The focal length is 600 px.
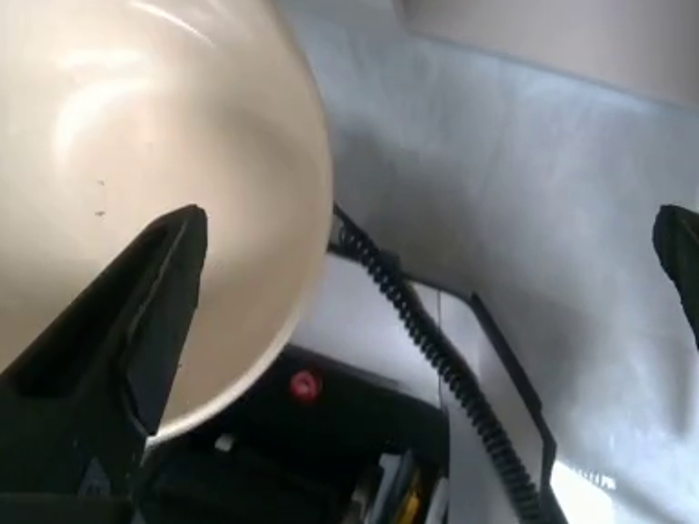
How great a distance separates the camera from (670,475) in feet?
2.302

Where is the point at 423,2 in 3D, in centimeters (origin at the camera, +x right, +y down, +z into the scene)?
(8.1, -28.2, 63.2)

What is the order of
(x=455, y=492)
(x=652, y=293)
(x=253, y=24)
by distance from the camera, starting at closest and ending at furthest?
1. (x=253, y=24)
2. (x=455, y=492)
3. (x=652, y=293)

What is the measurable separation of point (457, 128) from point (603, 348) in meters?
0.325

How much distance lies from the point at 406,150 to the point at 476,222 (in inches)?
5.02

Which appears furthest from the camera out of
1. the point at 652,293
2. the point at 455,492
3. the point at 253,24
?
the point at 652,293

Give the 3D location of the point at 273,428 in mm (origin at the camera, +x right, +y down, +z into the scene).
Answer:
(-67, 151, 558)

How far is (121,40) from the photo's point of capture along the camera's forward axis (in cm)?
21.2

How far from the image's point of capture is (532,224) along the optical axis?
0.726 metres

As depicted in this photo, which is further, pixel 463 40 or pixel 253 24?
pixel 463 40

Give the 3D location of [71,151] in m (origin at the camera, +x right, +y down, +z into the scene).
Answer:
(-0.104, -0.042, 0.230)

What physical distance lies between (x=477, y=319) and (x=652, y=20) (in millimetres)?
367

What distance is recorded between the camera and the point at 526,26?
2.014 ft

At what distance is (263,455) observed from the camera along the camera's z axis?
1.846 feet

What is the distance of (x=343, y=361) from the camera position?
1.734 ft

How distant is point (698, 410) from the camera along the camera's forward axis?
2.256 ft

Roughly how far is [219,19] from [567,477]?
0.714 meters

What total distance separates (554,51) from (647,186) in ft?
0.684

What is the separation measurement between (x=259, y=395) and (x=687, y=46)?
547 mm

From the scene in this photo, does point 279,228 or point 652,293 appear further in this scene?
point 652,293

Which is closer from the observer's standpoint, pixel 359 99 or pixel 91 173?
pixel 91 173

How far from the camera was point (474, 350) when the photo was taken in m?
0.503

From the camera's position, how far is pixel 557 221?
719 millimetres
